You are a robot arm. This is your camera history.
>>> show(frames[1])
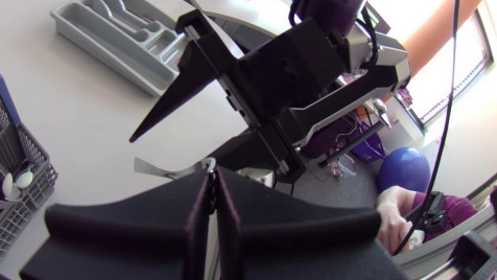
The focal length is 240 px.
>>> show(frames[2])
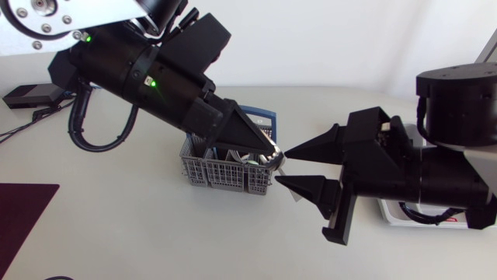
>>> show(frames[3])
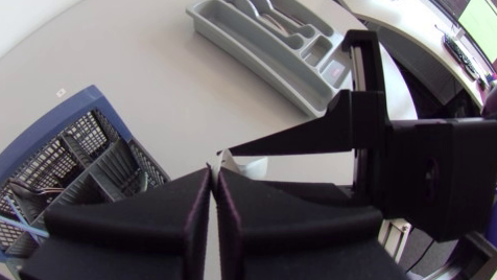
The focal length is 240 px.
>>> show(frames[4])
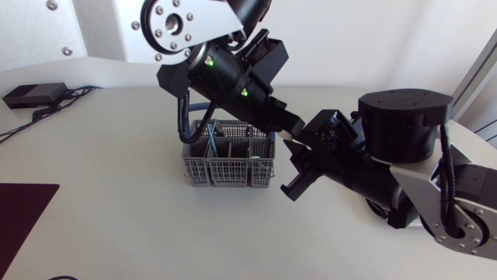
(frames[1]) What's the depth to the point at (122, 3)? ~51.8 centimetres.
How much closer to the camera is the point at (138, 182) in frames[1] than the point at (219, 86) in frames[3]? 5.8 centimetres.
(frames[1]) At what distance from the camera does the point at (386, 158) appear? ~268.2 centimetres.
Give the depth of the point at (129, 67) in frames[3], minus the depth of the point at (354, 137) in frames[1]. -180.4 centimetres.
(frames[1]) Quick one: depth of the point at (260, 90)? ~16.9 centimetres.
